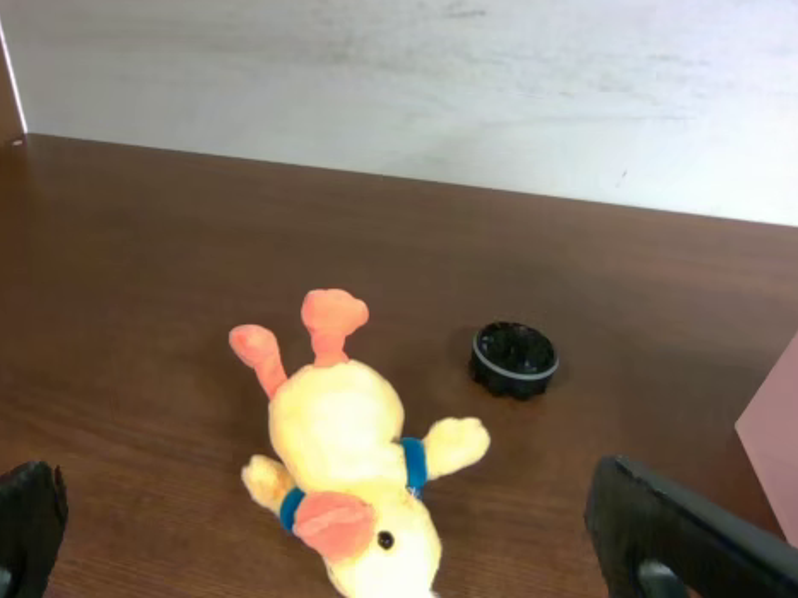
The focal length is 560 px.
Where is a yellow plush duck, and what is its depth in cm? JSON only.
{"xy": [340, 492], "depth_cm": 22.7}
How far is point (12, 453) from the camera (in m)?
0.300
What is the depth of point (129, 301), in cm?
41.7
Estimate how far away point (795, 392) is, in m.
0.268
